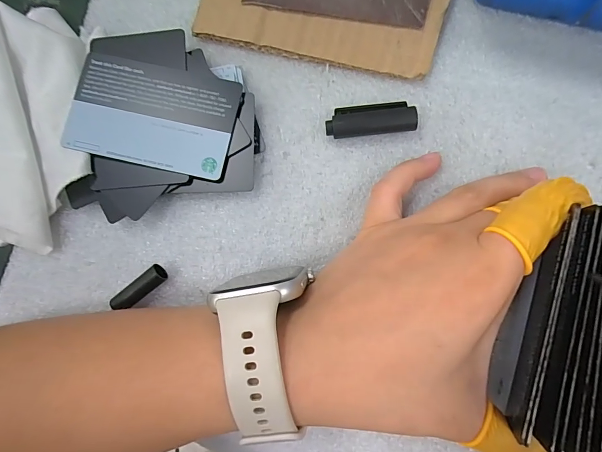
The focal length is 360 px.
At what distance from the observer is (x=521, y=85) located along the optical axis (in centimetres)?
18.4

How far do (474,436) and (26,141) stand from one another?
0.813 feet

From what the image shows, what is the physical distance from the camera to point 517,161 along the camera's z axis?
180 mm

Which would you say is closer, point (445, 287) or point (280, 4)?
point (445, 287)

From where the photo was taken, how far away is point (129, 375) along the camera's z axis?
0.166 meters

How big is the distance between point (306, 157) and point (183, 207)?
71 millimetres

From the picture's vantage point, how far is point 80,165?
18.0 cm

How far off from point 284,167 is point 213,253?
0.190 ft

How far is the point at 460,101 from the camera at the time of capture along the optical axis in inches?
7.33

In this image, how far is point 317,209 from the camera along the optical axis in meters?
0.186

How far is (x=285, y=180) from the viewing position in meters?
0.189

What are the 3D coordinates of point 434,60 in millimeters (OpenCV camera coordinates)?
(70, -87, 188)

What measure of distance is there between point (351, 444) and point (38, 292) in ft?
0.580

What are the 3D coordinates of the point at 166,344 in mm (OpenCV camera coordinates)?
(-75, 66, 200)

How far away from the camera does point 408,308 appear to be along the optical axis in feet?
0.409

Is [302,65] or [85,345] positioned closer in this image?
[85,345]

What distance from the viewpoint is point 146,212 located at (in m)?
0.189

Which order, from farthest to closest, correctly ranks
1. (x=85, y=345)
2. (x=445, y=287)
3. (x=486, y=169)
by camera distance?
(x=486, y=169)
(x=85, y=345)
(x=445, y=287)

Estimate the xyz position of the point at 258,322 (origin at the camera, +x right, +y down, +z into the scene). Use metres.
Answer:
(-0.015, 0.034, 0.126)

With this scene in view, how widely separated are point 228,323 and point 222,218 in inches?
2.89

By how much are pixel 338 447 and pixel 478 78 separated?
7.82 inches

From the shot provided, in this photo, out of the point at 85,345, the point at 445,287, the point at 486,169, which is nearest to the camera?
the point at 445,287

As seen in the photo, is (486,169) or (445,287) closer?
(445,287)
